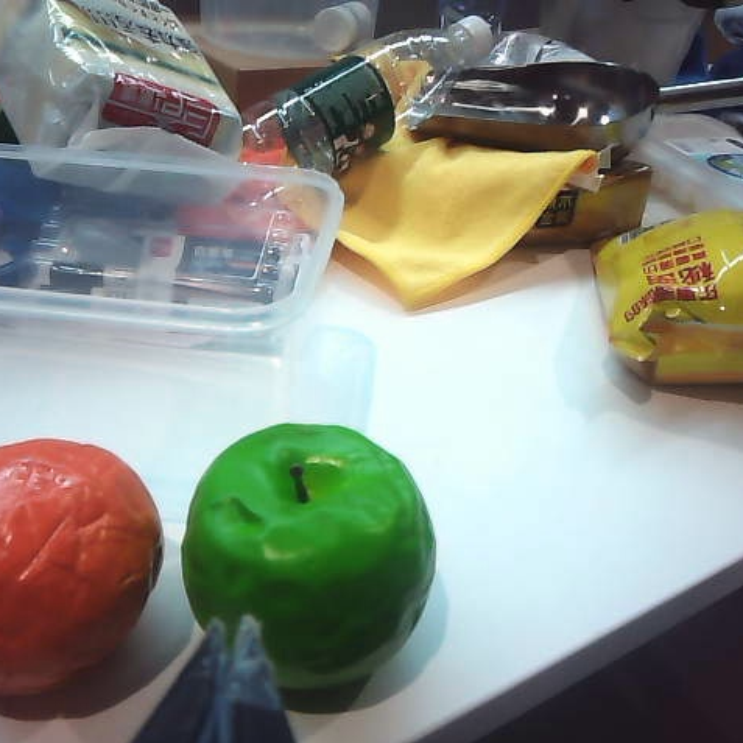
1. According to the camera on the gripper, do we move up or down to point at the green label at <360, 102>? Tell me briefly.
Camera frame says up.
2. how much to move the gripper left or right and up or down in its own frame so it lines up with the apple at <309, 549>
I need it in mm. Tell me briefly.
Move 10 millimeters to the right and 50 millimeters down.
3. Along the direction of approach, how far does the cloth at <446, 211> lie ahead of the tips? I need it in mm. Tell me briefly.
Looks like 395 millimeters.
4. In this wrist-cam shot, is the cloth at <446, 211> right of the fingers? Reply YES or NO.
YES
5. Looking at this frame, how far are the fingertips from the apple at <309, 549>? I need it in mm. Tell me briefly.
roughly 90 millimeters
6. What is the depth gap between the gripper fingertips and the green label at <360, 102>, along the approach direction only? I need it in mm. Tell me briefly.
Around 422 millimeters to go.
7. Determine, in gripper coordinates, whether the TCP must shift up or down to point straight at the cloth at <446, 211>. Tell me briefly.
You'd move down.
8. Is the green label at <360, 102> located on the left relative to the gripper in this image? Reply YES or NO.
NO
